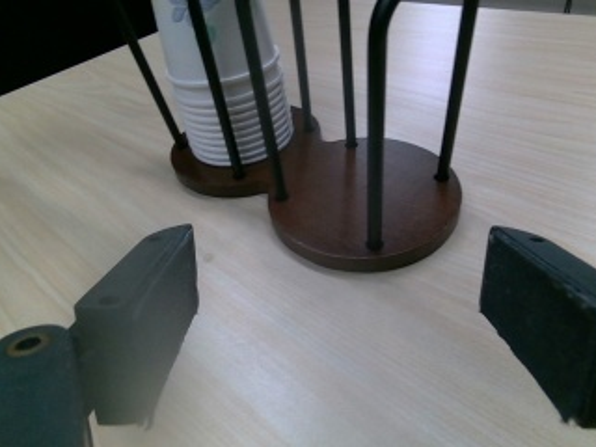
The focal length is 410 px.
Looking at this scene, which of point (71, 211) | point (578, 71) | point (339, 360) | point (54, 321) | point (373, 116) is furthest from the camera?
point (578, 71)

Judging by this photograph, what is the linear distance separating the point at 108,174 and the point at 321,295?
19.8 cm

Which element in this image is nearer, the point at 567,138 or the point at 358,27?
the point at 567,138

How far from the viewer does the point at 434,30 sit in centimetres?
42.5

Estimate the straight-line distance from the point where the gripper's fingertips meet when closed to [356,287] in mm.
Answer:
84

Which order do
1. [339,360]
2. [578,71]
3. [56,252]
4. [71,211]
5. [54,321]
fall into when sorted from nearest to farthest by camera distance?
[339,360] → [54,321] → [56,252] → [71,211] → [578,71]

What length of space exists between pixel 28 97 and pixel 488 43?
0.478 m

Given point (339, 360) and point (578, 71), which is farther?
point (578, 71)

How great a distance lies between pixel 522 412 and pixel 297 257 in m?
0.117

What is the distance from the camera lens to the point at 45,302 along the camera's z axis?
0.696 ft

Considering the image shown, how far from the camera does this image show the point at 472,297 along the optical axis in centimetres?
17.8

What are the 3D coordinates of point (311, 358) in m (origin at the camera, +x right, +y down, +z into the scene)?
(0.006, 0.056, 0.167)

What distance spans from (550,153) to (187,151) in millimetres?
237

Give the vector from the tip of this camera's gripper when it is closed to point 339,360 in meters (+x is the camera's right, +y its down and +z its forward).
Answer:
(0.007, 0.048, 0.053)

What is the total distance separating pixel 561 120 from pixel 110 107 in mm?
379

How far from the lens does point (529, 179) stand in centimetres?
23.1

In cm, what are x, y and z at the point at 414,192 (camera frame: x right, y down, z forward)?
(6.4, -1.7, 22.0)

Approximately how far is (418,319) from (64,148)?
31.6cm

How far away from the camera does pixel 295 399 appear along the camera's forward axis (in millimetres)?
156

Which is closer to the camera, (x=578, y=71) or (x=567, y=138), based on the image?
(x=567, y=138)

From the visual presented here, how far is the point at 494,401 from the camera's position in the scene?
145 mm

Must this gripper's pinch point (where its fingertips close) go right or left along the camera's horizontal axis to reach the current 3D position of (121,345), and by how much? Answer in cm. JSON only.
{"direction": "left", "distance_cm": 3.5}

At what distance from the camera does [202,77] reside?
0.224 m

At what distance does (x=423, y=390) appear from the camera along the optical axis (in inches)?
5.95

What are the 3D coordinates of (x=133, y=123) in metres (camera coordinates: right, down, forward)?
(-0.144, -0.087, 0.354)

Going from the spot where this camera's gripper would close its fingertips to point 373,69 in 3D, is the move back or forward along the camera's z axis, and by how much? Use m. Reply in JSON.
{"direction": "forward", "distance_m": 0.020}

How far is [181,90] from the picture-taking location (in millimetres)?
235
